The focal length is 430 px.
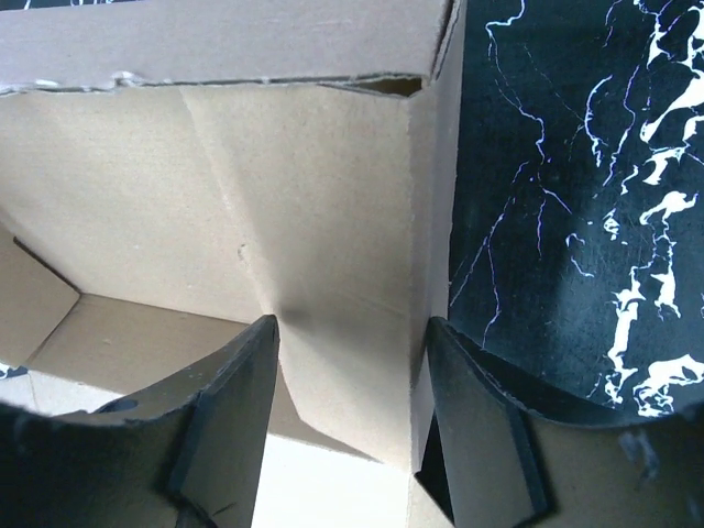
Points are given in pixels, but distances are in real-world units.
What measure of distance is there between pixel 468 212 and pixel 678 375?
0.407 feet

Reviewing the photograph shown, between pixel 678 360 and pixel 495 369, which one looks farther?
pixel 678 360

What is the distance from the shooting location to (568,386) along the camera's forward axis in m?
0.22

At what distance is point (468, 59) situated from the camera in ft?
0.70

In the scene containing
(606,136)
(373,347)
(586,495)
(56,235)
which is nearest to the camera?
(586,495)

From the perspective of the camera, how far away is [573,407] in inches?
2.80

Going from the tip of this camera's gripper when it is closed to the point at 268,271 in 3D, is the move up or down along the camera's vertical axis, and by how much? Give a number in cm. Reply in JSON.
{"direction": "up", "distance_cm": 1.9}

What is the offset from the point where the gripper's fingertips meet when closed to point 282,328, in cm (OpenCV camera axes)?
(-2.5, 0.2, 0.8)

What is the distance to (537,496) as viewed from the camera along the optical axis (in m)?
0.06

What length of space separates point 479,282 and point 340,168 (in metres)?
0.15

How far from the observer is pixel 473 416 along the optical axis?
88mm

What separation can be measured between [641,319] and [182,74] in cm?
21.5

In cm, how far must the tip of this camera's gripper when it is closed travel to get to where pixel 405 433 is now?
4.9

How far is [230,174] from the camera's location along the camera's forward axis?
11.4 cm

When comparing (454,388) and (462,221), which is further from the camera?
(462,221)

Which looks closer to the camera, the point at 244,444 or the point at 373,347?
the point at 244,444

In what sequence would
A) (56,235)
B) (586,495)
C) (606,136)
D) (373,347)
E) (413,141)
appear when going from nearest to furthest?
(586,495), (413,141), (373,347), (606,136), (56,235)

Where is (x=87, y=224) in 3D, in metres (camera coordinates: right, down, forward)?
(-0.139, -0.023, 0.220)

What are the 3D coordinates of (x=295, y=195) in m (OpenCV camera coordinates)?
(-0.015, -0.018, 0.108)

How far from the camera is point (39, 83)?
11.7 cm

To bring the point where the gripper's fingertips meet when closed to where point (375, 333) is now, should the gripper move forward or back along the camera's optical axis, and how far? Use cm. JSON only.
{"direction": "back", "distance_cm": 1.8}

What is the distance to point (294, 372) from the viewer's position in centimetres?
17.5

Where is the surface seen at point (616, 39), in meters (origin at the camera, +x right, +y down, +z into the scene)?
(0.117, -0.104, 0.192)

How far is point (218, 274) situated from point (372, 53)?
161 millimetres

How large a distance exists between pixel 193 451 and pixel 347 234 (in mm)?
60

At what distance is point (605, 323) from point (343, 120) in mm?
181

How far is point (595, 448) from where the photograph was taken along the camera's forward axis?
0.153 feet
